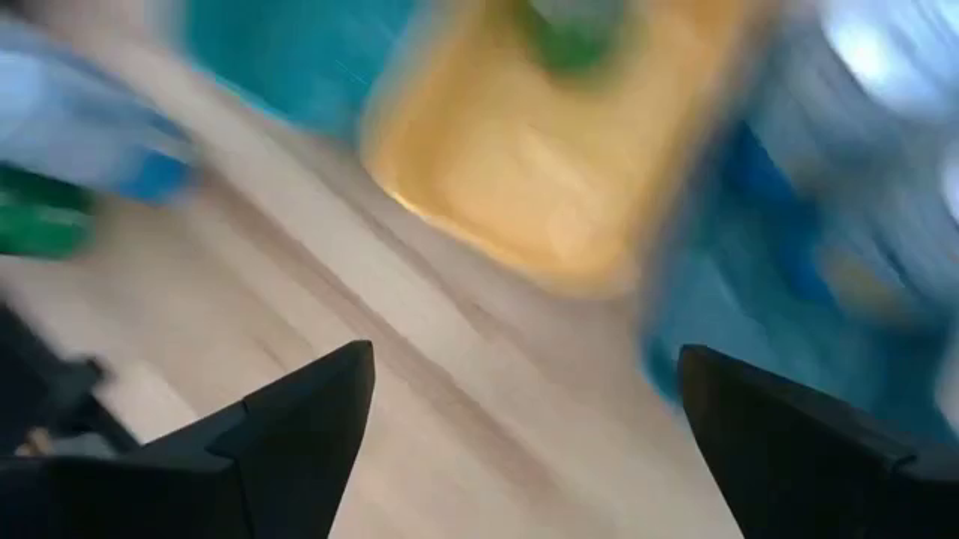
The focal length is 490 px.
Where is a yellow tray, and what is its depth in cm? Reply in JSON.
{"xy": [534, 159], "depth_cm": 30.7}
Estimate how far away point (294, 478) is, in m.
0.071
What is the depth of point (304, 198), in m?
0.334
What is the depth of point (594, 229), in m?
0.295
